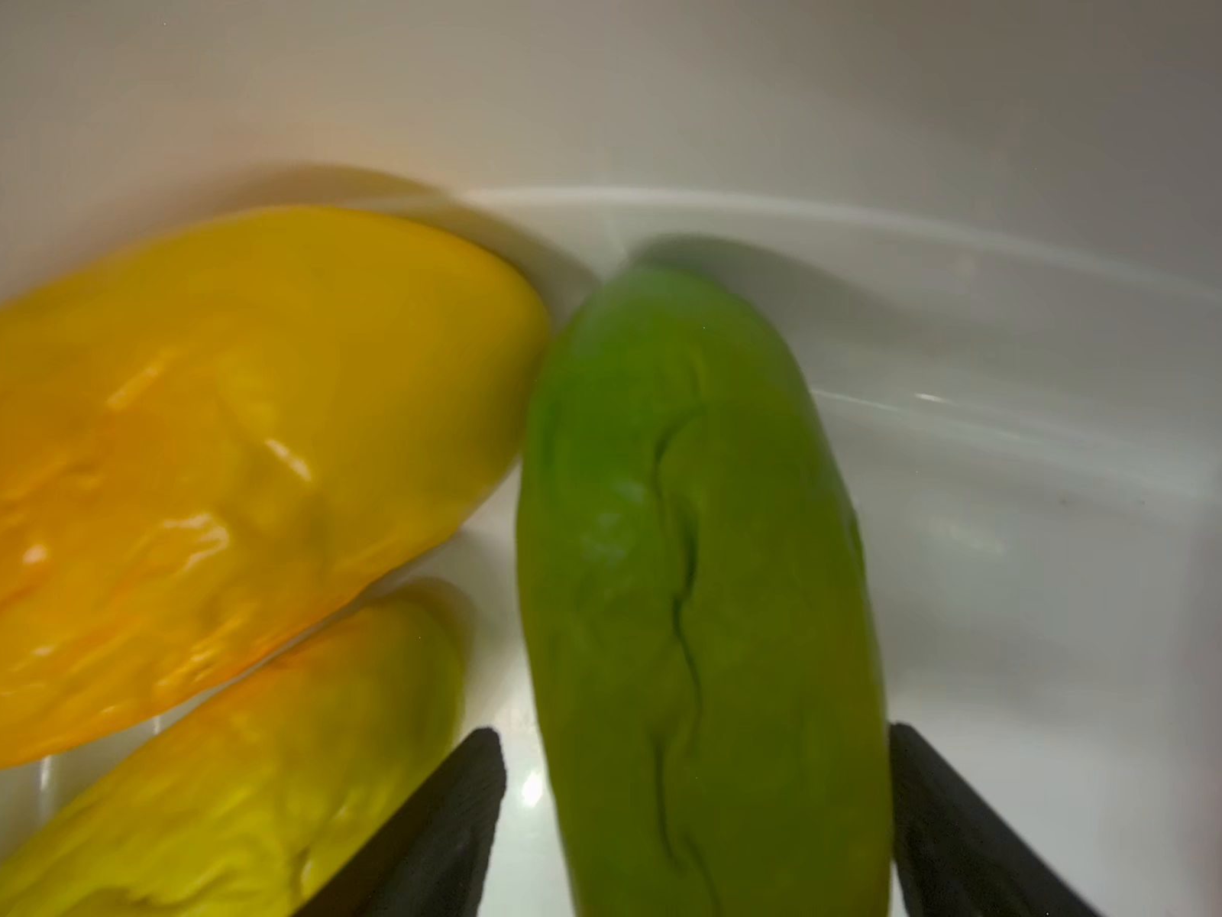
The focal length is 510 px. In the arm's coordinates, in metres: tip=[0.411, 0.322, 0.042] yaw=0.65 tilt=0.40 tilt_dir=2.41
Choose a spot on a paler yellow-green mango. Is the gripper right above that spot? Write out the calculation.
Paler yellow-green mango: at (237, 415)
Spot straight below the gripper: (695, 686)
Gap right in the image ≈ -0.056 m
Gap up in the image ≈ 0.059 m
Image right, in the arm's axes = (cos(yaw), sin(yaw)) = (cos(0.65), sin(0.65)) = (0.796, 0.605)
Image up, in the arm's axes = (-sin(yaw), cos(yaw)) = (-0.605, 0.796)
Move = gap right × image right + gap up × image up = -0.056 × (0.796, 0.605) + 0.059 × (-0.605, 0.796) = (-0.080, 0.013) m
Goal = tip + move = (0.411, 0.322) + (-0.080, 0.013) = (0.331, 0.335) m
Length of the move = √((-0.080)² + 0.013²) = 0.081 m
Lined up (within 0.02 m)? 0.081 ≥ 0.02, so no
